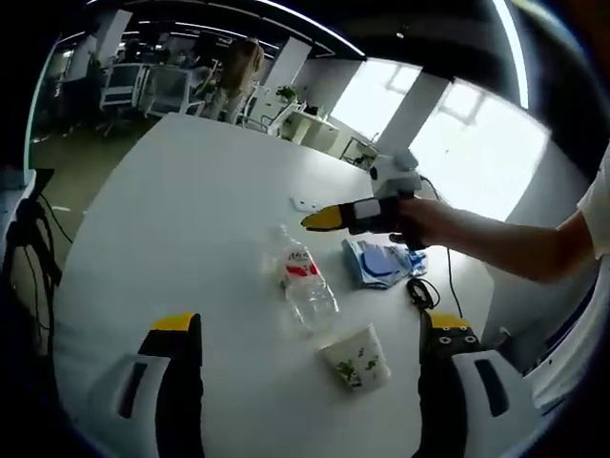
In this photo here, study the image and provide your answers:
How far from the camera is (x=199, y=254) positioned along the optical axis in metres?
0.258

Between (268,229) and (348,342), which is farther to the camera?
(268,229)

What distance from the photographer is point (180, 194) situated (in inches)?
12.74

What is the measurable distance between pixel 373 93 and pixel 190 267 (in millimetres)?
4239

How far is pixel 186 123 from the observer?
58.8 cm

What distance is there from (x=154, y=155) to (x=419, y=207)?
574 mm

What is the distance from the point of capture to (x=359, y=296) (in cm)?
35.3

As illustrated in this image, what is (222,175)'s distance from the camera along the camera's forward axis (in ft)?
1.445

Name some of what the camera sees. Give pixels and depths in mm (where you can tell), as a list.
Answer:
- paper cup (356, 358): 192 mm
- standing person (233, 76)
- white table (172, 219): 272 mm

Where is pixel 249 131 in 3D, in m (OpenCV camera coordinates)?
(-0.279, -0.438, 0.810)

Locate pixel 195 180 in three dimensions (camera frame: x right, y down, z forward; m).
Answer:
(-0.248, -0.101, 0.375)

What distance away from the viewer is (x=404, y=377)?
240 mm

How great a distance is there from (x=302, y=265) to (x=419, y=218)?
0.586ft

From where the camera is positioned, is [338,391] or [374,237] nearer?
[338,391]

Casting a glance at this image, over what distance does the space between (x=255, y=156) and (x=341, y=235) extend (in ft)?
1.260

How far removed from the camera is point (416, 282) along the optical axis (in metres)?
0.479

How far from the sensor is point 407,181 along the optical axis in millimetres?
263
